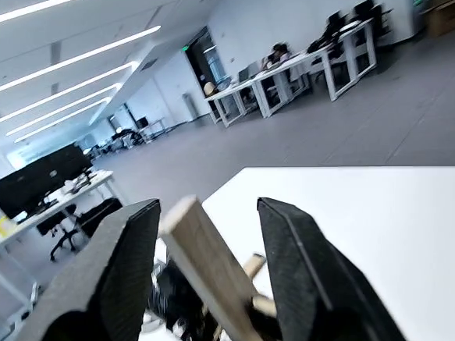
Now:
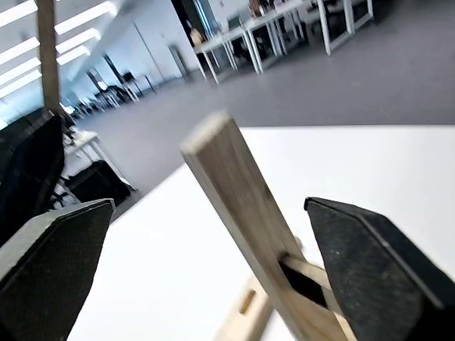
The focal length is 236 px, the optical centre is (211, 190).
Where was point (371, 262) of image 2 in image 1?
on the gripper
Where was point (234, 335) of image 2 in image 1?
out of view
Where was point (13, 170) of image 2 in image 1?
moved
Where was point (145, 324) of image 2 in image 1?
out of view
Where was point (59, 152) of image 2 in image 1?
moved
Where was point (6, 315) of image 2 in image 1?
on the gripper
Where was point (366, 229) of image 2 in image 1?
on the gripper
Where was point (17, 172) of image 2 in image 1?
moved
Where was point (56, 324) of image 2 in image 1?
on the gripper
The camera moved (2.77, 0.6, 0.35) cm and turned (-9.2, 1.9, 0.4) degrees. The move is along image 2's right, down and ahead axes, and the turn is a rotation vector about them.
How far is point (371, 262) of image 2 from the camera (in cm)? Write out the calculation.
In image 1: it moves with the camera, so can't triangulate
Depth by eye ~ 6.2 cm
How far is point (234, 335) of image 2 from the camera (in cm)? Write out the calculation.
In image 1: out of view, so can't triangulate
Depth by eye ~ 24.2 cm
